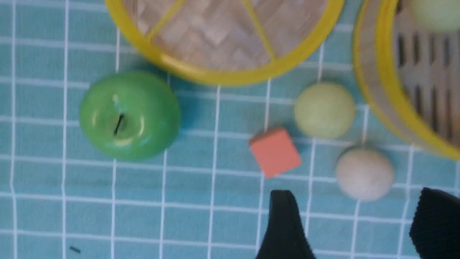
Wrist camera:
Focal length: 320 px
[INFO] the yellow-green bun located at 325,103 width estimate: 51 mm
[INFO] the yellow-green bun located at 325,103 depth (from camera): 274 mm
[INFO] Distance (the yellow-green bun located at 325,103, the basket located at 227,42): 98 mm
